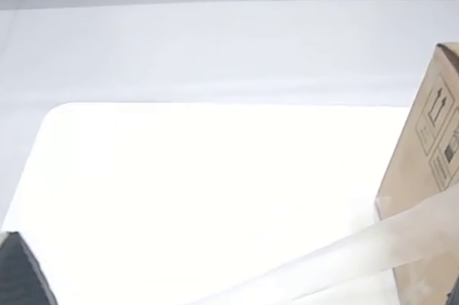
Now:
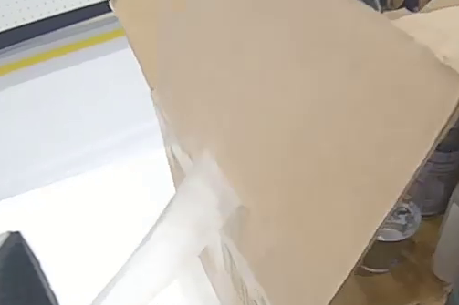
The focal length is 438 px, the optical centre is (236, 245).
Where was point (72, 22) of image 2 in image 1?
out of view
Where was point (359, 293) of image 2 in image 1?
out of view
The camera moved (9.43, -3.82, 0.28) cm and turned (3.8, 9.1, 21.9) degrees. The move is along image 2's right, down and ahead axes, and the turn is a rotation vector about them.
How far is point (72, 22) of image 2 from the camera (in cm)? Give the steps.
Match in image 1: out of view, so can't triangulate
Depth ≈ 214.4 cm
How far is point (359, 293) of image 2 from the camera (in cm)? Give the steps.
Match in image 1: out of view, so can't triangulate
Depth ≈ 36.6 cm
